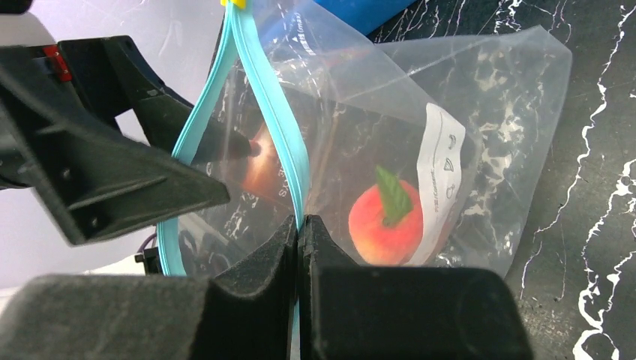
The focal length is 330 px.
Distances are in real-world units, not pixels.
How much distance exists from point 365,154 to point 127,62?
0.576ft

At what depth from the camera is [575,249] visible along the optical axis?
0.267m

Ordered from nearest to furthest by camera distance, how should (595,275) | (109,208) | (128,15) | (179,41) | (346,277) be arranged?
(346,277)
(109,208)
(595,275)
(128,15)
(179,41)

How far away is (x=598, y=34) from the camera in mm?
272

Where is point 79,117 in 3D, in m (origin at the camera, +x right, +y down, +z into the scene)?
(-0.117, -0.032, 0.157)

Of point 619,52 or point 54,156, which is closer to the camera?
point 54,156

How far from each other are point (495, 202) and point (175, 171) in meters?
0.285

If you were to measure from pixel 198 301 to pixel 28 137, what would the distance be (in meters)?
0.168

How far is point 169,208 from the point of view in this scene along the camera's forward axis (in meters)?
0.182

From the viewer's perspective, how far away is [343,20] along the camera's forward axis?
0.376 m

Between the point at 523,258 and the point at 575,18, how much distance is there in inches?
8.57

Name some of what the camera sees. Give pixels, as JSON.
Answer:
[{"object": "zipper", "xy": [281, 127]}]

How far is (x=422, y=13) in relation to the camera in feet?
1.255

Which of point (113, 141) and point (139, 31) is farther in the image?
point (139, 31)

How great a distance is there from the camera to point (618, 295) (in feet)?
0.810

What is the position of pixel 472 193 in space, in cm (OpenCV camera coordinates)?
(15.3, 1.0, 32.2)

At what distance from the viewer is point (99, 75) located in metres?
0.210

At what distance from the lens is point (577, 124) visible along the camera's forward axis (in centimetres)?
27.5
